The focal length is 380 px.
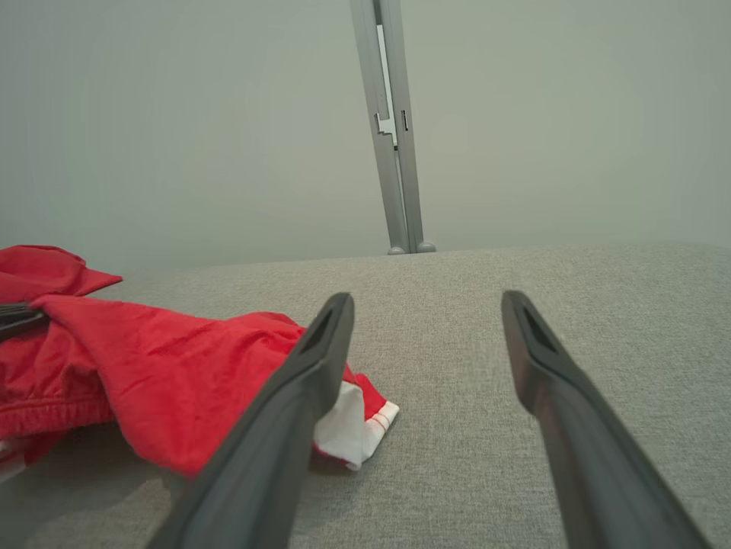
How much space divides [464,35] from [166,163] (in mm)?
548

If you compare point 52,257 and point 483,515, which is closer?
point 483,515

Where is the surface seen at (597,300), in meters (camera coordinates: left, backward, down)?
(-0.197, -0.296, 0.022)

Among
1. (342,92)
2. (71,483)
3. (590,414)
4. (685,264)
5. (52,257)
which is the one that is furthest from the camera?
(342,92)

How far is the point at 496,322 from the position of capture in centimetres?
28.9

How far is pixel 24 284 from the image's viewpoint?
1.411 feet

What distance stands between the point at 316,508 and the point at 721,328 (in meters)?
0.305

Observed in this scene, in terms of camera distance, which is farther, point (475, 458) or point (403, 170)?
point (403, 170)

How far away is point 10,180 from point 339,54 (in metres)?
0.671

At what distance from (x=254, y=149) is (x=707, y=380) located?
678 mm

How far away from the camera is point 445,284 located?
35.5 centimetres

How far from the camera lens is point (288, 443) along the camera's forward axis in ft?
0.230

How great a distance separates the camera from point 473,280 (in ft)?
1.156

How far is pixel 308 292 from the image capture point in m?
0.380

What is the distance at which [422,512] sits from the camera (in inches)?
7.14

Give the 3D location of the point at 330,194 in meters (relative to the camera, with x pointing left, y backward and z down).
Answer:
(0.062, -0.695, -0.145)

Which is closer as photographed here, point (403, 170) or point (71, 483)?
point (71, 483)

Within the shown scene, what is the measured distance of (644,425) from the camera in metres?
0.194

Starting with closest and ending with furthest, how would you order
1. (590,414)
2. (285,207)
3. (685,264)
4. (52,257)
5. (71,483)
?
(590,414) → (71,483) → (685,264) → (52,257) → (285,207)

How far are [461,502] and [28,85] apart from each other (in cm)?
88.9

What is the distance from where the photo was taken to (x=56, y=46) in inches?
24.80

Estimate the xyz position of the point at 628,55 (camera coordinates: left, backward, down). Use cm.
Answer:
(-38.6, -49.8, -32.5)

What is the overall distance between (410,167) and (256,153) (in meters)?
0.268
